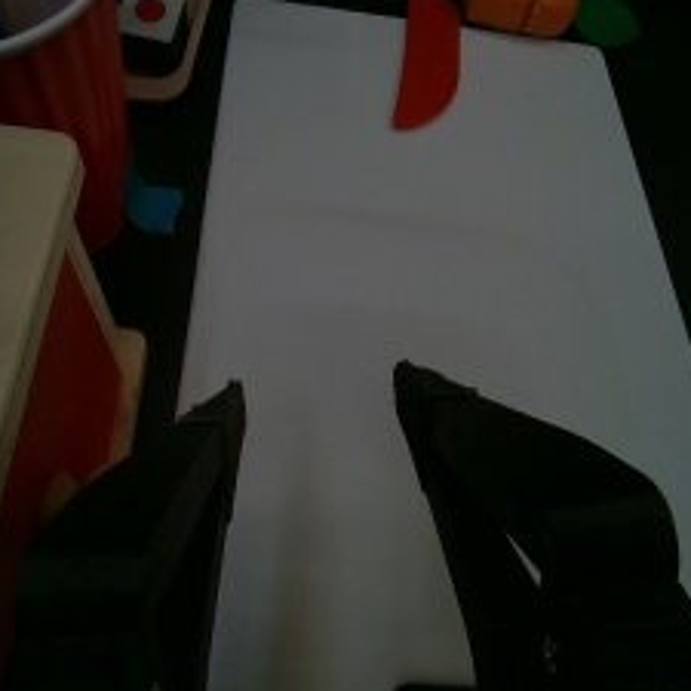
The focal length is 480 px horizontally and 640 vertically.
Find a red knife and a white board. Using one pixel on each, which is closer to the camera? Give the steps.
Red knife: pixel (431, 53), depth ≈ 31.9 cm
White board: pixel (505, 247), depth ≈ 26.7 cm
Comparison: 26.7 < 31.9
Closer to the camera: white board
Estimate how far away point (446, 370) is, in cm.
23.6
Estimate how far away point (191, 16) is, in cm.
31.8
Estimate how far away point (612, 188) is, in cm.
29.1
